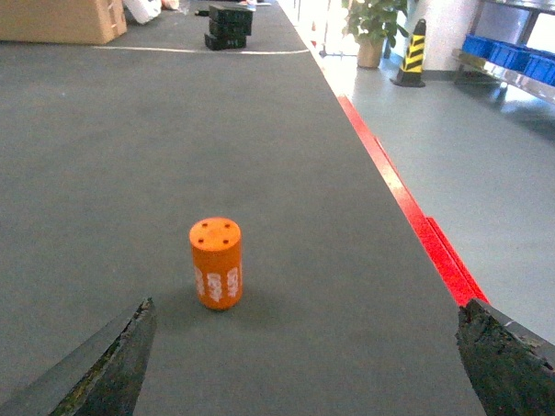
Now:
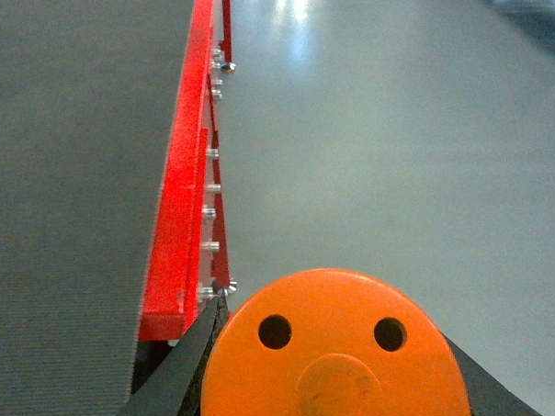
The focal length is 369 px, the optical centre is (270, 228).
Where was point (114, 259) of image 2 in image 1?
[438, 318]
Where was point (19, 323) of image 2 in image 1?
[402, 366]
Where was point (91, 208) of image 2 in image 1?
[390, 279]
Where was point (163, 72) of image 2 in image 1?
[364, 174]
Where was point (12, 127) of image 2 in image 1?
[282, 215]
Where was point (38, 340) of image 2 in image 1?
[425, 379]
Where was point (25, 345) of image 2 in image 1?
[419, 383]
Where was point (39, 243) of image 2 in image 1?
[370, 305]
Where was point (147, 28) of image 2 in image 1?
[326, 141]
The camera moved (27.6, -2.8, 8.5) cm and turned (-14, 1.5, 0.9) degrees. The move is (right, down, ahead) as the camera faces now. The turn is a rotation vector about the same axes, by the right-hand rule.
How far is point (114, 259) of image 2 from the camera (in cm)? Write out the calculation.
In image 1: (438, 318)
Lens distortion: small
Without the rotation = (438, 318) rotated by (14, -1.5, -0.9) degrees = (423, 223)
Parallax in x = 423 - 114 = 309 px
Pixels from centre = 423 - 270 = 153 px
Depth = (focal length × move right - pixels from centre × move ahead) / parallax = (369 × 27.6 - 153 × 8.5) / 309 = (10184.4 - 1300.5) / 309 = 8883.9 / 309 = 28.8 cm
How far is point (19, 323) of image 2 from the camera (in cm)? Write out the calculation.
In image 1: (402, 366)
Lens distortion: small
Without the rotation = (402, 366) rotated by (14, -1.5, -0.9) degrees = (385, 268)
Parallax in x = 385 - 19 = 366 px
Pixels from centre = 385 - 270 = 115 px
Depth = (focal length × move right - pixels from centre × move ahead) / parallax = (369 × 27.6 - 115 × 8.5) / 366 = (10184.4 - 977.5) / 366 = 9206.9 / 366 = 25.2 cm
